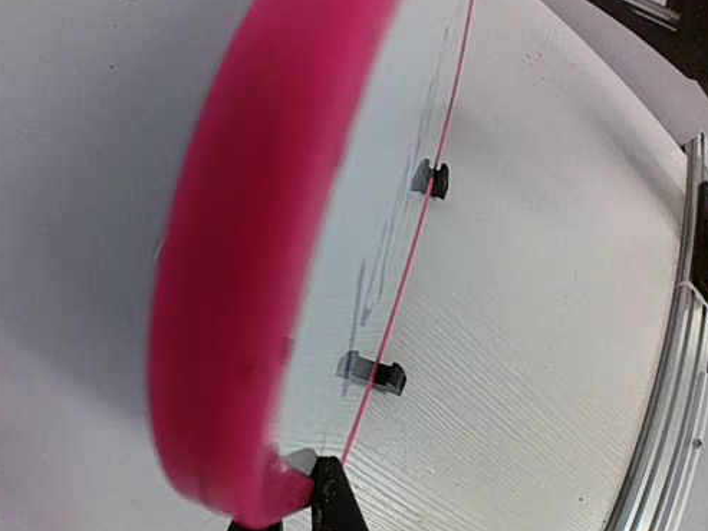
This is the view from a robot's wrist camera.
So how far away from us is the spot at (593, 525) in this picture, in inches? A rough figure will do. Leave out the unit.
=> 14
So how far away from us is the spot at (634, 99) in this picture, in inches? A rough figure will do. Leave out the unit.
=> 24
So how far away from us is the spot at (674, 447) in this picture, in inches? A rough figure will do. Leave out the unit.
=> 16
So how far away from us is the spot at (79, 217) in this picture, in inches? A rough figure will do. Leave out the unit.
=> 10
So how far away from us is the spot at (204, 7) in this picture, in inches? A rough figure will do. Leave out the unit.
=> 14
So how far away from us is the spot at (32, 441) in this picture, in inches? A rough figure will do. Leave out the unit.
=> 9
